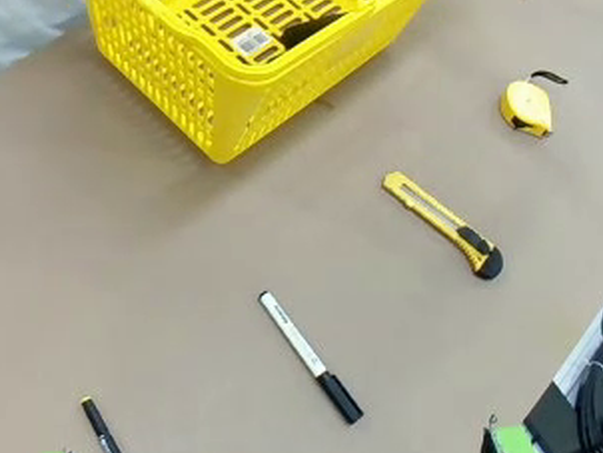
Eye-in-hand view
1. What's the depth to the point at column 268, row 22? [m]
That's 0.782 m.
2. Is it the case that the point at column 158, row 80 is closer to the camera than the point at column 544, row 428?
Yes
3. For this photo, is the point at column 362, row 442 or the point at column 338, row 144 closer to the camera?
The point at column 362, row 442.
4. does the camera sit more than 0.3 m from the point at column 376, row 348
Yes
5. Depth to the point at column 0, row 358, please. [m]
Roughly 0.554 m from the viewpoint.
